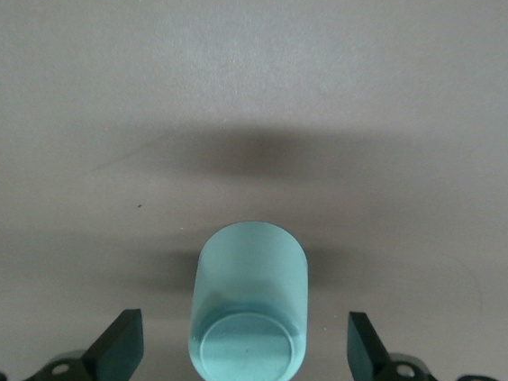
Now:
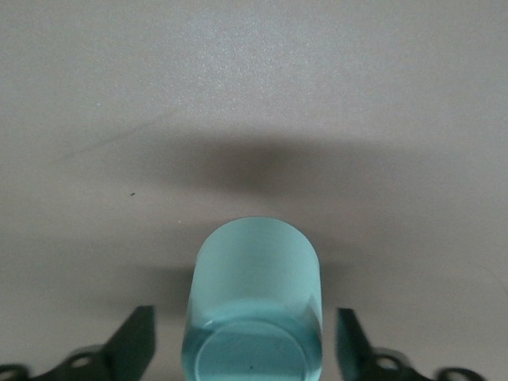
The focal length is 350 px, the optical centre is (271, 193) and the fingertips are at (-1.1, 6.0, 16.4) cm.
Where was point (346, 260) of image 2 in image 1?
[333, 246]
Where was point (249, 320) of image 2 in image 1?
[244, 313]
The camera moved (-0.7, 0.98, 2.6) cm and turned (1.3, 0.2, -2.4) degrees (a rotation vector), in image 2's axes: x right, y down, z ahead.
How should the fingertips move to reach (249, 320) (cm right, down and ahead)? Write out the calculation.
Match in image 1: (244, 313)
Lens distortion: small, but the parallax is too slight for a reliable depth
Estimated depth ~ 12.9 cm
Right of the camera = (x - centre x) * depth / focal length = (249 - 271) * 12.9 / 350 = -0.8 cm
Down from the camera = (y - centre y) * depth / focal length = (320 - 193) * 12.9 / 350 = 4.7 cm
From the fingertips = (right, down, depth) - fingertips = (-0.8, 4.7, 12.9) - (-1.1, 6.0, 16.4) = (0.3, -1.3, -3.5) cm
Between the fingers? maybe
